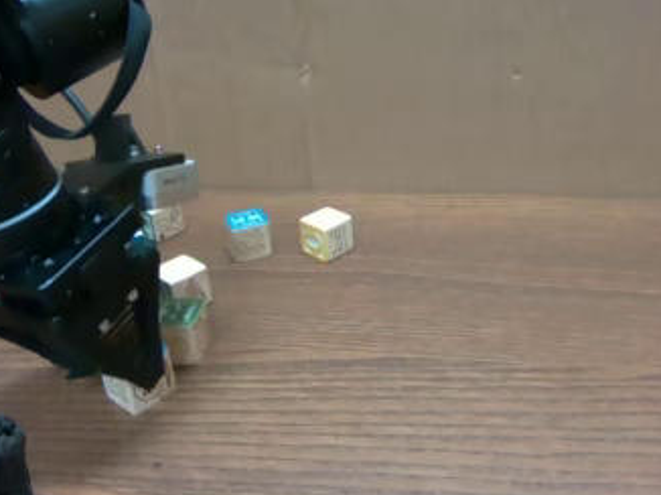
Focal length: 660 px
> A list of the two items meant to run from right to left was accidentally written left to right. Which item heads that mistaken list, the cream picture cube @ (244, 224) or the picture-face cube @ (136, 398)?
The picture-face cube.
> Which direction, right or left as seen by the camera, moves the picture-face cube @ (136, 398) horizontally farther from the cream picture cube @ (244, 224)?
Left.
